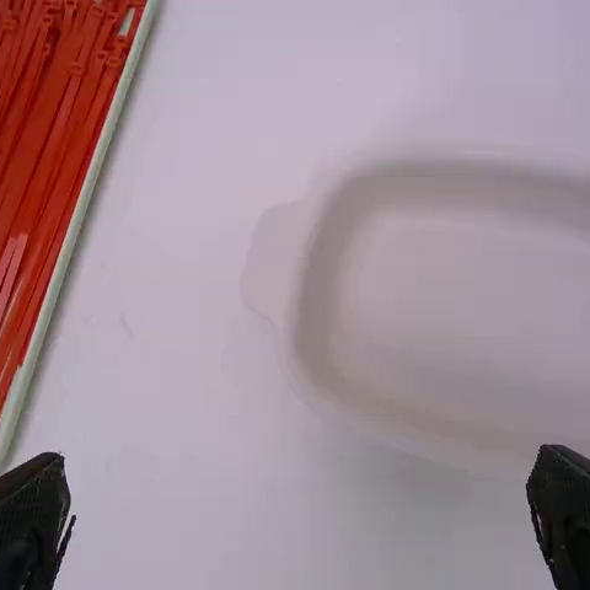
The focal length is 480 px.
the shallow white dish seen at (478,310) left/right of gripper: Right.
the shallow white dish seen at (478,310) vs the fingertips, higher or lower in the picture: Higher.
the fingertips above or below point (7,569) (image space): Above.
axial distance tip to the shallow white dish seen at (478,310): 6 in.
